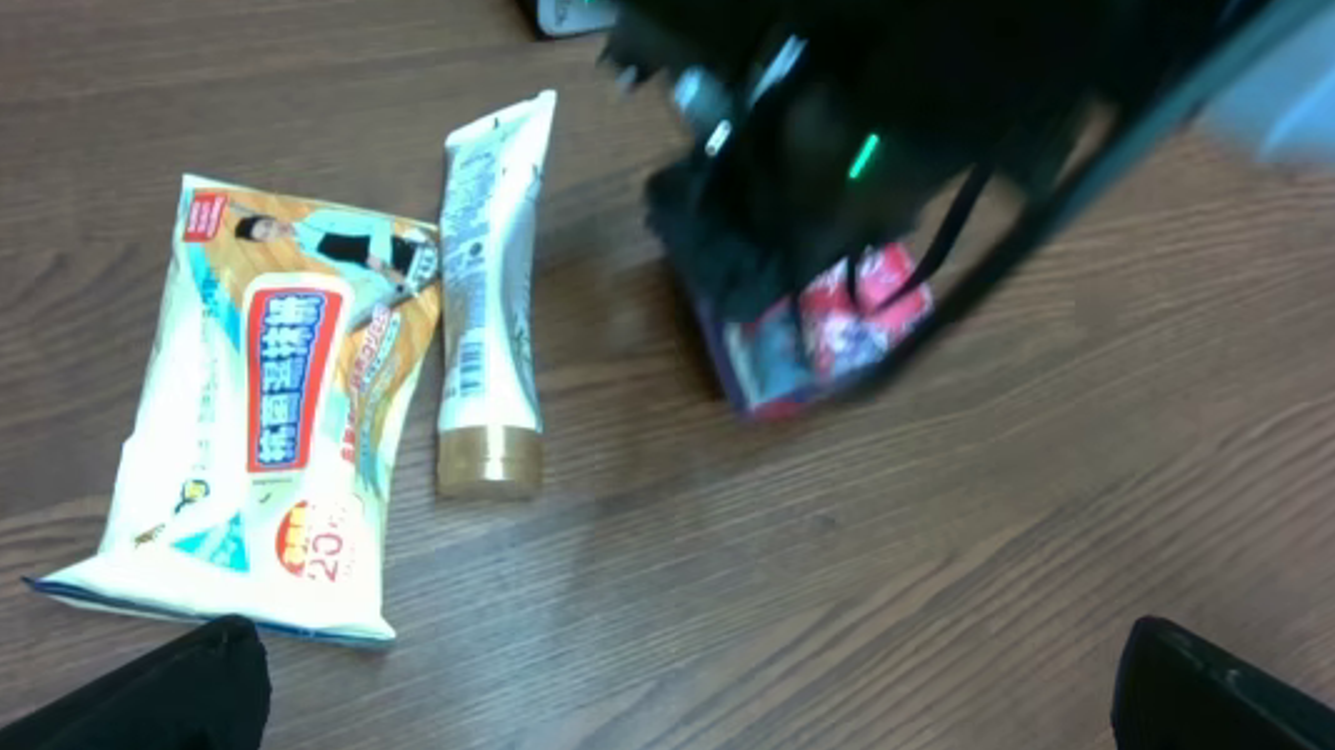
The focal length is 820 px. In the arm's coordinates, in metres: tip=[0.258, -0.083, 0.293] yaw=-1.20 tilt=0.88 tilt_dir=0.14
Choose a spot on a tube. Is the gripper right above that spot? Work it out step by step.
Tube: at (488, 426)
Going straight down, the gripper lands at: (492, 695)
Error right in the image ≈ -0.015 m
Error up in the image ≈ 0.110 m
Image right, in the arm's axes = (cos(yaw), sin(yaw)) = (cos(-1.20), sin(-1.20)) = (0.362, -0.932)
Image up, in the arm's axes = (-sin(yaw), cos(yaw)) = (0.932, 0.362)
Move = error right × image right + error up × image up = -0.015 × (0.362, -0.932) + 0.110 × (0.932, 0.362) = (0.097, 0.054) m
Target = tip + move = (0.258, -0.083) + (0.097, 0.054) = (0.355, -0.029) m
Length of the move = √(0.097² + 0.054²) = 0.111 m
Lined up (within 0.02 m)? 0.111 ≥ 0.02, so no
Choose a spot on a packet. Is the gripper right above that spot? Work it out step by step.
Packet: at (301, 311)
Going straight down, the gripper lands at: (492, 695)
Error right in the image ≈ -0.102 m
Error up in the image ≈ 0.158 m
Image right, in the arm's axes = (cos(yaw), sin(yaw)) = (cos(-1.20), sin(-1.20)) = (0.362, -0.932)
Image up, in the arm's axes = (-sin(yaw), cos(yaw)) = (0.932, 0.362)
Move = error right × image right + error up × image up = -0.102 × (0.362, -0.932) + 0.158 × (0.932, 0.362) = (0.110, 0.152) m
Target = tip + move = (0.258, -0.083) + (0.110, 0.152) = (0.368, 0.069) m
Length of the move = √(0.110² + 0.152²) = 0.188 m
Lined up (within 0.02 m)? 0.188 ≥ 0.02, so no
